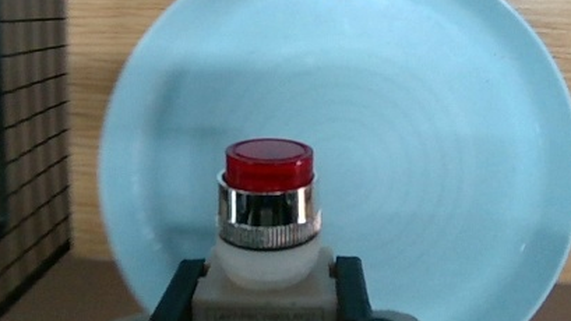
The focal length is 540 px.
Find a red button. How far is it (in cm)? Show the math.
Position in the image: (261, 165)
Edges: (226, 165), (312, 165)
Size in the image = 312 - 226 = 86 px
True size ≈ 2.2 cm
Distance = focal length × true size / size in the image = 540 × 2.2 / 86 = 13.8 cm
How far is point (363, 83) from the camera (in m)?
0.22
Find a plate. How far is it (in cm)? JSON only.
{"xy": [363, 50], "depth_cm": 21.4}
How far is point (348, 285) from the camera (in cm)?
14.1
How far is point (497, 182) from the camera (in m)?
0.22
